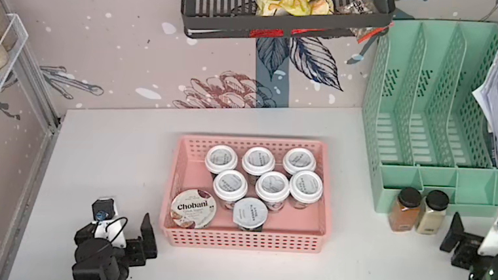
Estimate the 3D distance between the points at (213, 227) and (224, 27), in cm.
41.5
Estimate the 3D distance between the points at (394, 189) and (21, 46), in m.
0.799
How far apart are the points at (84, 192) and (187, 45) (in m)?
0.418
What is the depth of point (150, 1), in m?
1.037
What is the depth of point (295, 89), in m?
1.235
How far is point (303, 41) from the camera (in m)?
1.141
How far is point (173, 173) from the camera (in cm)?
102.4
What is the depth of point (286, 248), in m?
0.968
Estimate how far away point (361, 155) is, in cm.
115.4
